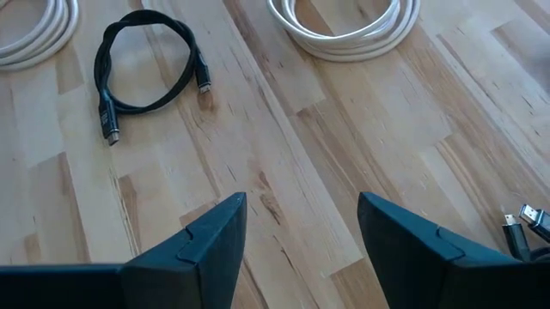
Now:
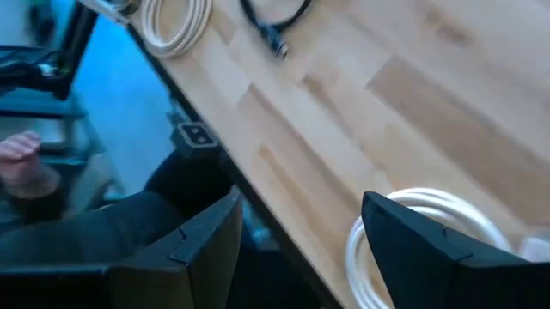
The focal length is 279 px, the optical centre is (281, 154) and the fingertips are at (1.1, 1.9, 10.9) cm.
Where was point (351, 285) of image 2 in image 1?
out of view
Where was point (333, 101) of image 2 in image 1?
[140, 219]
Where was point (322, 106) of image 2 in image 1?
[126, 218]
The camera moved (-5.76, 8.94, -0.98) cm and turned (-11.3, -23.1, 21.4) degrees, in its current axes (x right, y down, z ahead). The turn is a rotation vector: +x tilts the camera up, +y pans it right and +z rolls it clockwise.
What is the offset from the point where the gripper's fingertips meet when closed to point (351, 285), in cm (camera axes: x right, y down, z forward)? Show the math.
In image 1: out of view, so can't triangulate
Depth by eye ≈ 29.5 cm
Right of the camera ≈ 7.5 cm
Down from the camera ≈ 14.0 cm
From the fingertips = (right, down, depth) − fingertips = (7.5, 14.0, 29.5) − (1.1, 1.9, 10.9) = (6.4, 12.1, 18.6) cm
Between the fingers? no
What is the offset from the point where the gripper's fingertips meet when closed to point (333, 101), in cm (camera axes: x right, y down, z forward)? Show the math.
In image 1: (140, 219)
Lens distortion: small
Without the rotation = (140, 219) rotated by (11.3, 23.1, -21.4) degrees = (282, 181)
Shift in y = 181 − 101 = 80 px
Pixels from centre = 181 − 154 = 27 px
Depth = (focal length × move down − pixels from centre × move ahead) ÷ shift = (279 × 8.94 − 27 × (-0.98)) ÷ 80 = (2494.26 − (-26.46)) ÷ 80 = 2520.72 ÷ 80 = 31.5 cm
Right of the camera = (x − centre x) × depth ÷ focal length = (333 − 281) × 31.5 ÷ 279 = 5.9 cm
Down from the camera = (y − centre y) × depth ÷ focal length = (101 − 154) × 31.5 ÷ 279 = -6.0 cm
From the fingertips = (right, down, depth) − fingertips = (5.9, -6.0, 31.5) − (1.1, 1.9, 10.9) = (4.8, -7.9, 20.6) cm
Between the fingers? no
